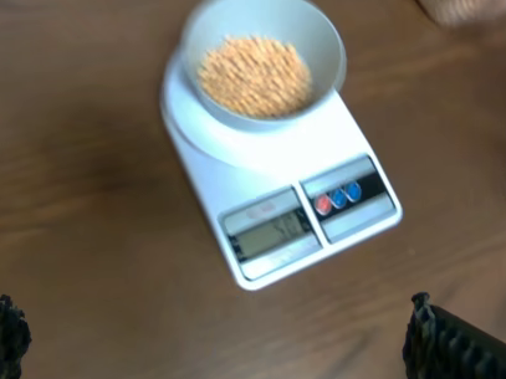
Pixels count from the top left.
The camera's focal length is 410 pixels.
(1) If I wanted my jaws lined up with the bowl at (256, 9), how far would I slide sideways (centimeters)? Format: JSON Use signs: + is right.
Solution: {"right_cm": 3.0}
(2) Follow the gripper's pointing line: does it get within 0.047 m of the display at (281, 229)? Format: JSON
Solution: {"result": false}
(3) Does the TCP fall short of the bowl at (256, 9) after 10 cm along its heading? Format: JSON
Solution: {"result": true}
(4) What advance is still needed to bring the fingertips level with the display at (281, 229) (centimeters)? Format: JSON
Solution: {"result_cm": 20.2}
